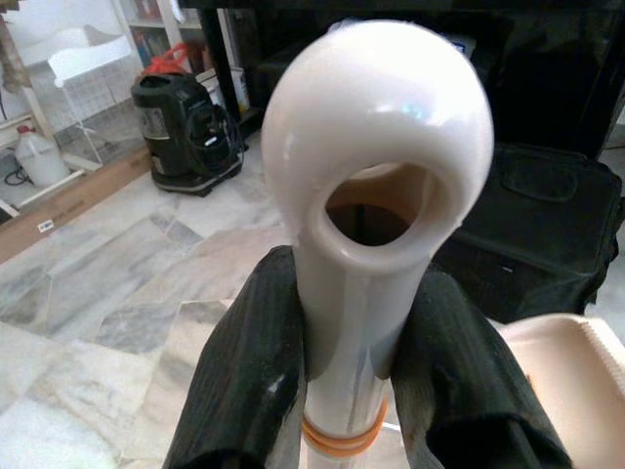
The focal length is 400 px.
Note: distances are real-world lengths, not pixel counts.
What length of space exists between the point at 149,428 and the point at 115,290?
44.7cm

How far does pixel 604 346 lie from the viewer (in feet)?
2.07

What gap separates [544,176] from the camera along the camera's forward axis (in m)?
1.06

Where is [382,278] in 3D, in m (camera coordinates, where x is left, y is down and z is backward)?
(-0.010, 0.007, -0.061)

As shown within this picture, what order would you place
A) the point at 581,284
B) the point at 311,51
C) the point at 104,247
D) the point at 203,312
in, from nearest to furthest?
the point at 311,51
the point at 581,284
the point at 203,312
the point at 104,247

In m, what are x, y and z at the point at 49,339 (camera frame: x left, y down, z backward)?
(0.700, 0.268, -1.016)

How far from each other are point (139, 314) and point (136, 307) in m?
0.03

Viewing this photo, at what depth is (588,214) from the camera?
36.62 inches

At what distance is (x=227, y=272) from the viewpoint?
45.67 inches

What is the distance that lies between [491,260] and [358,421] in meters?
0.87

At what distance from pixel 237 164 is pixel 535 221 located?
105.1cm

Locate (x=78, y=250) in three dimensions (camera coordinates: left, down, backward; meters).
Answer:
(0.779, 0.047, -1.270)

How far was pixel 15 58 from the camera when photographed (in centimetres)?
141.2

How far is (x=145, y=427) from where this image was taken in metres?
0.83

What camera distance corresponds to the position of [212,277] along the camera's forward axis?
114.5 centimetres

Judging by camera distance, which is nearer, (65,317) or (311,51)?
(311,51)

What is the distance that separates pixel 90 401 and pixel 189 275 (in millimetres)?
401

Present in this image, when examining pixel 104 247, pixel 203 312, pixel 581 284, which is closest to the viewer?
pixel 581 284

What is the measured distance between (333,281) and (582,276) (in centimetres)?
93.4

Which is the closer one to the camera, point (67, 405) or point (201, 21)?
point (67, 405)

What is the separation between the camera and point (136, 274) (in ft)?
3.85

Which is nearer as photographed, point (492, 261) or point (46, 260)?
point (492, 261)

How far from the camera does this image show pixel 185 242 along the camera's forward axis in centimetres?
127.0
